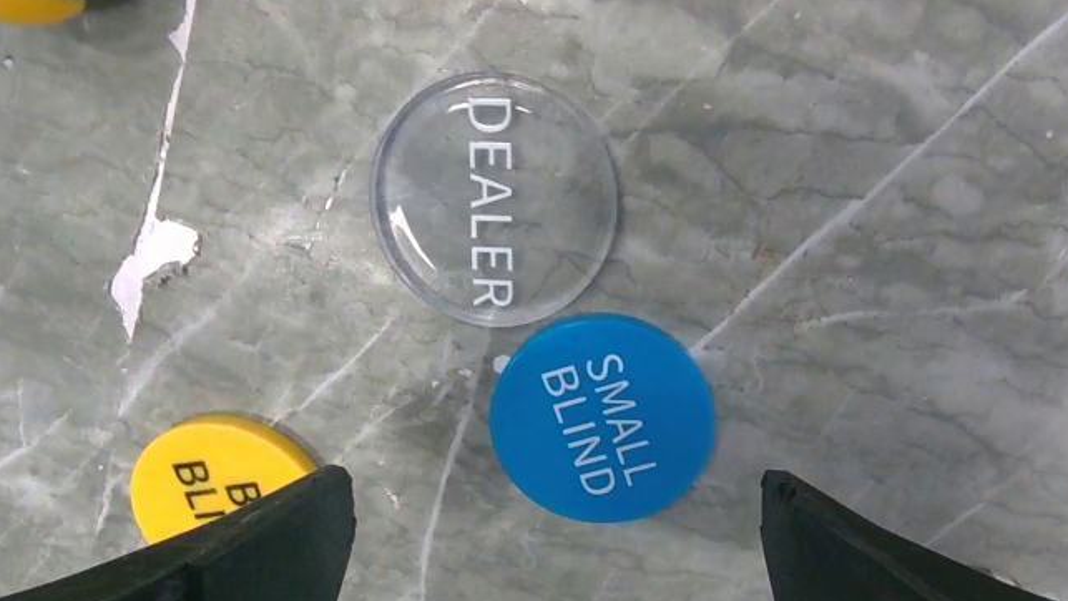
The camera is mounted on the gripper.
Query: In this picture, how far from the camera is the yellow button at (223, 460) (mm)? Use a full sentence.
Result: The photo places the yellow button at (223, 460) at a depth of 171 millimetres.
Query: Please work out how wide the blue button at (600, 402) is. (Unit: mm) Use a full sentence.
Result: The width of the blue button at (600, 402) is 50 millimetres.
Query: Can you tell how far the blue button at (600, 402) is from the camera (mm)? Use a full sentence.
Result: In camera coordinates, the blue button at (600, 402) has a depth of 159 millimetres.
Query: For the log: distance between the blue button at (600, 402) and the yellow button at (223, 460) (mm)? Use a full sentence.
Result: The blue button at (600, 402) and the yellow button at (223, 460) are 92 millimetres apart.
